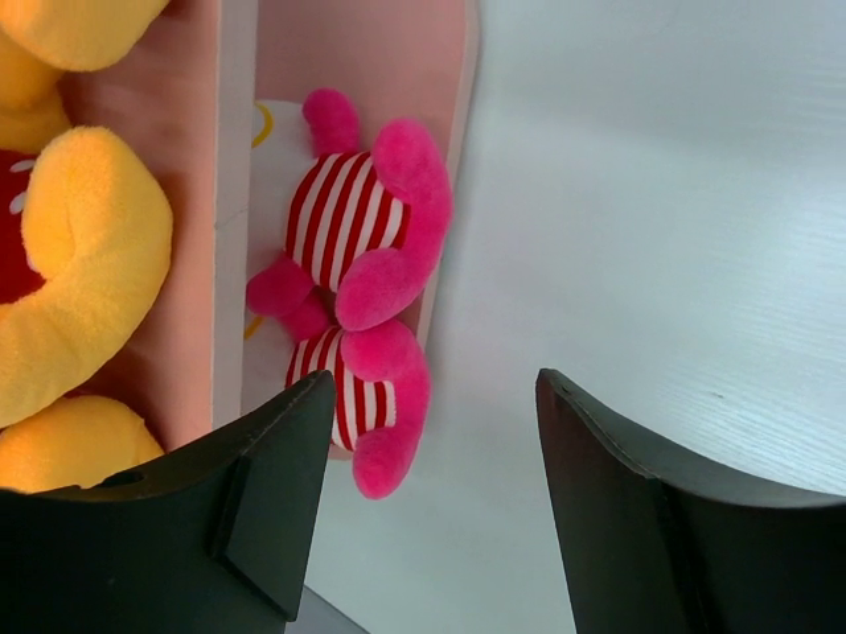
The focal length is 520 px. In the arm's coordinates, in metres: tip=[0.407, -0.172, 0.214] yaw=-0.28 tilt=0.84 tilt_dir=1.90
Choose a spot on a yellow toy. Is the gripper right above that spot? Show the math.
Yellow toy: pixel (93, 217)
Spot straight below the gripper: (613, 292)
Gap right in the picture ≈ -0.086 m
Gap up in the picture ≈ 0.049 m
Picture right, in the arm's axes = (cos(yaw), sin(yaw)) = (cos(-0.28), sin(-0.28)) = (0.961, -0.276)
Picture up, in the arm's axes = (-sin(yaw), cos(yaw)) = (0.276, 0.961)
Move = gap right * picture right + gap up * picture up = -0.086 * (0.961, -0.276) + 0.049 * (0.276, 0.961) = (-0.069, 0.071) m
Goal = tip + move = (0.407, -0.172) + (-0.069, 0.071) = (0.338, -0.101) m
Distance to move = sqrt((-0.069)^2 + 0.071^2) = 0.099 m
Lined up (within 0.02 m)? 0.099 >= 0.02, so no
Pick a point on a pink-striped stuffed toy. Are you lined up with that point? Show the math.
Pink-striped stuffed toy: pixel (372, 211)
Spot straight below the gripper: (613, 292)
Gap right in the picture ≈ -0.107 m
Gap up in the picture ≈ 0.048 m
Picture right, in the arm's axes = (cos(yaw), sin(yaw)) = (cos(-0.28), sin(-0.28)) = (0.961, -0.276)
Picture up, in the arm's axes = (-sin(yaw), cos(yaw)) = (0.276, 0.961)
Move = gap right * picture right + gap up * picture up = -0.107 * (0.961, -0.276) + 0.048 * (0.276, 0.961) = (-0.090, 0.076) m
Goal = tip + move = (0.407, -0.172) + (-0.090, 0.076) = (0.317, -0.096) m
Distance to move = sqrt((-0.090)^2 + 0.076^2) = 0.118 m
Lined up (within 0.02 m)? 0.118 >= 0.02, so no
